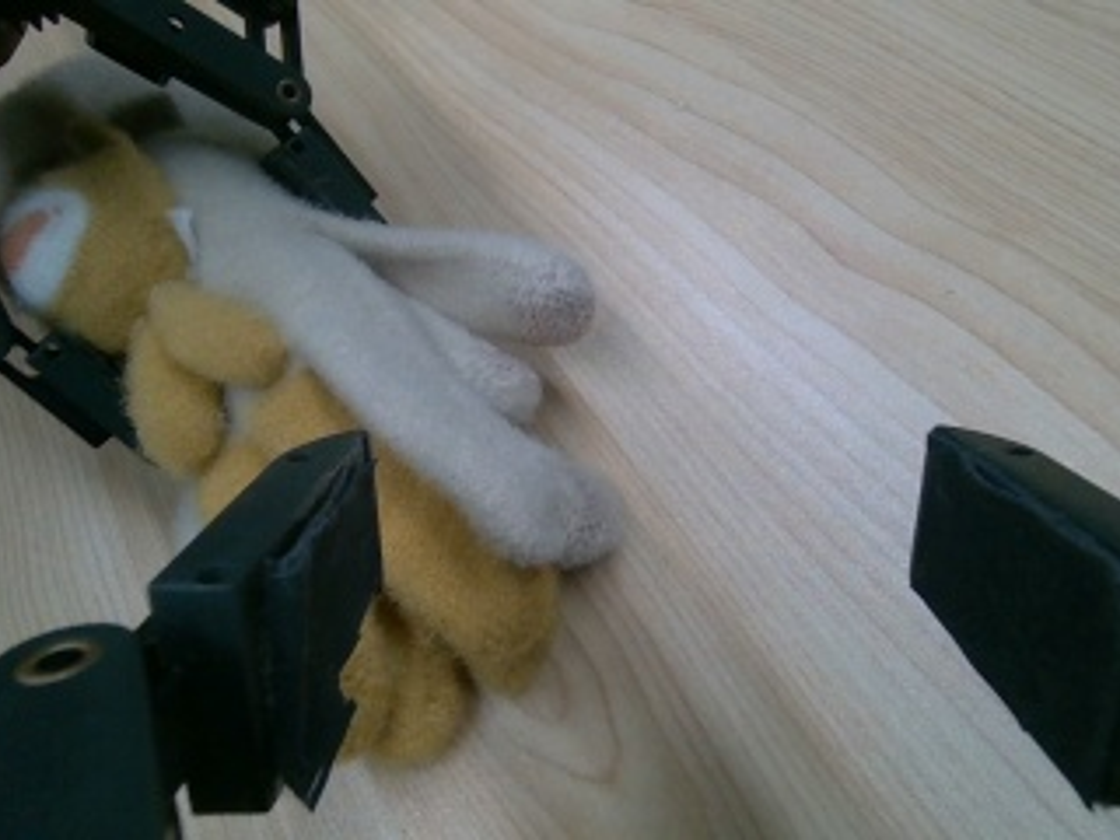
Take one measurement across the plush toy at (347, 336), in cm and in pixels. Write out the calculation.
Real span ~ 7.8 cm
Edges: (165, 467), (490, 235)
Span in the image = sqrt((490 - 165)**2 + (467 - 235)**2) = 399 px
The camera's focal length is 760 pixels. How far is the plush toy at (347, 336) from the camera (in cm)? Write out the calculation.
Depth = focal length * real span / span in the image = 760 * 7.8 / 399 = 14.9 cm
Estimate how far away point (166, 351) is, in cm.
14.3
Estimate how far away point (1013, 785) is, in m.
0.12
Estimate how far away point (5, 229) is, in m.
0.14
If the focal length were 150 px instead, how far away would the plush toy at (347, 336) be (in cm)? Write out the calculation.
Depth = focal length * real span / span in the image = 150 * 7.8 / 399 = 2.9 cm
